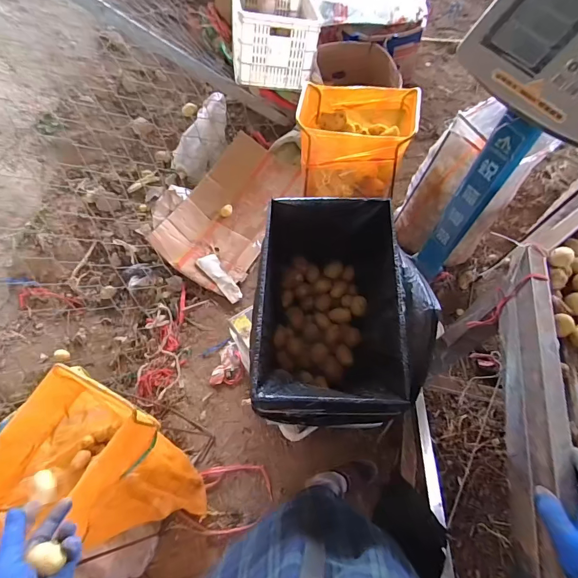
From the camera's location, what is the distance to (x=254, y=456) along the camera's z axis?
1182 mm

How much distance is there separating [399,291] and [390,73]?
1.536 meters

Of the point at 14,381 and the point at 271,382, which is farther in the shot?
the point at 14,381

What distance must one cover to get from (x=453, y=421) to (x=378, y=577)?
892 millimetres

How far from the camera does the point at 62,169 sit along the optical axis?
1698 mm

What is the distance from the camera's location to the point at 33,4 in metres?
1.867

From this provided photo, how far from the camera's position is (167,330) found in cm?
141.2

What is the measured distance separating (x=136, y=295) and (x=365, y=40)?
1.609m

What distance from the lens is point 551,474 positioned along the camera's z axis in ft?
1.435

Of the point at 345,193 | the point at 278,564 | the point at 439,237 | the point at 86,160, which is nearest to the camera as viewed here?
the point at 278,564

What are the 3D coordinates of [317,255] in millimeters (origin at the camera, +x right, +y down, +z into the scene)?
(70, -84, 922)

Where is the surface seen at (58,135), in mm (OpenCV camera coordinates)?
(-1076, -716, 1739)

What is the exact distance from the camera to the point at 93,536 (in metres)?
0.958

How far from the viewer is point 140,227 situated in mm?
1636

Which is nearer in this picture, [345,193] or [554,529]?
[554,529]

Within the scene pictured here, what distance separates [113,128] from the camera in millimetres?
1829

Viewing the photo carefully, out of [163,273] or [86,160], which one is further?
[86,160]

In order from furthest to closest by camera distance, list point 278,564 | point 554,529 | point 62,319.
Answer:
point 62,319
point 278,564
point 554,529

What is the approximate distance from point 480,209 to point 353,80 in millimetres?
1521

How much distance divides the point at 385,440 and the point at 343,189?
79.8 cm

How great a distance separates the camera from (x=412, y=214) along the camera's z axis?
52.48 inches

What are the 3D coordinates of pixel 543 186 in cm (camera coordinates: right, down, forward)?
(116.0, -46.8, 169.5)

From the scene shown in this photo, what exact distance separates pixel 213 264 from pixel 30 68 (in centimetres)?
139.2
